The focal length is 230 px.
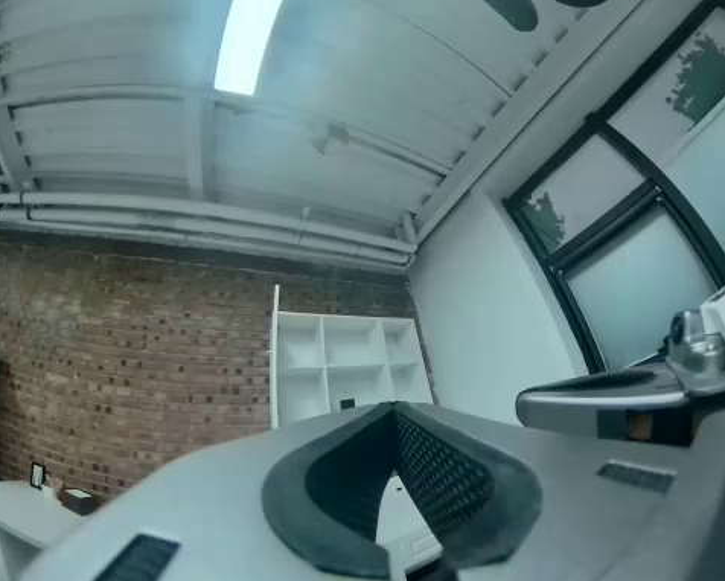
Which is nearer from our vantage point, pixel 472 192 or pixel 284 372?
pixel 284 372

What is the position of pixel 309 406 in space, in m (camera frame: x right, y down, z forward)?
(-0.327, 0.698, 1.304)

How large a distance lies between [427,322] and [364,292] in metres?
0.62

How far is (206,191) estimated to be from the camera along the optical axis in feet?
4.65

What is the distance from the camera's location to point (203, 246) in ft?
5.30

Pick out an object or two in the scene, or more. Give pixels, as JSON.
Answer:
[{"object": "hutch", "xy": [338, 362]}]

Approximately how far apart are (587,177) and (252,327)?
8.219 ft

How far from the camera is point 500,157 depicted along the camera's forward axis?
1.33m

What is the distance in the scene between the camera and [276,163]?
1502 millimetres

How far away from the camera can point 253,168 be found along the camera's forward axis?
1502mm

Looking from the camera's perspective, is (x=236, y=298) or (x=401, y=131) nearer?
(x=401, y=131)

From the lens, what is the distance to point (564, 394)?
97 millimetres

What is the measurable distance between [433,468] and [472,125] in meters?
1.92

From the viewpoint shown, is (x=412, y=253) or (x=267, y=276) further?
(x=412, y=253)

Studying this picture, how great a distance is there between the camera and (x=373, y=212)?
2007 millimetres

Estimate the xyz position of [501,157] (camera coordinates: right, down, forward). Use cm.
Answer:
(96.7, -95.3, 131.9)

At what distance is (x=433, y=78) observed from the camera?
1.06 m

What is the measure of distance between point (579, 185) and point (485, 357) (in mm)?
1382
